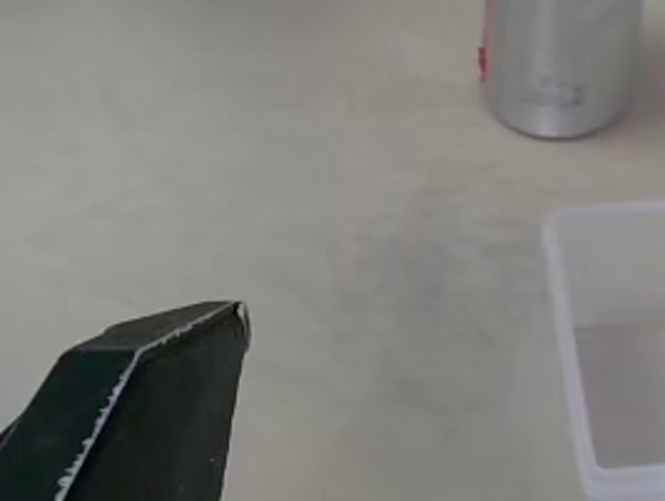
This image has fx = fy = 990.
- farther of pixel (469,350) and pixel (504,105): pixel (504,105)
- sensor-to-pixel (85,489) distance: 2.6 in
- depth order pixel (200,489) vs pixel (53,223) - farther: pixel (53,223)
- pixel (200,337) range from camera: 3.6 in
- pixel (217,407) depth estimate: 3.8 in
